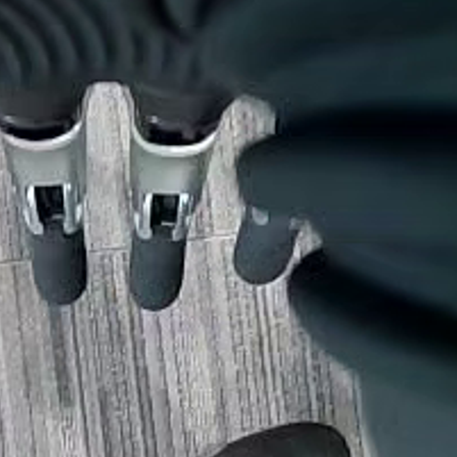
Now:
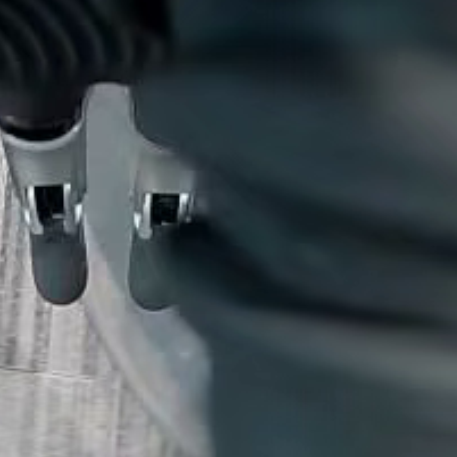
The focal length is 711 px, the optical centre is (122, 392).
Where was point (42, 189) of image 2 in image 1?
on the gripper
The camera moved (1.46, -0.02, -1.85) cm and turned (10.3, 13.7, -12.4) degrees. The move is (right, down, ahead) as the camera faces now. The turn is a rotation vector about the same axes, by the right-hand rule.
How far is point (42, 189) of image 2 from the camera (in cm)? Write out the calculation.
Match in image 1: it moves with the camera, so can't triangulate
Depth ≈ 15.3 cm
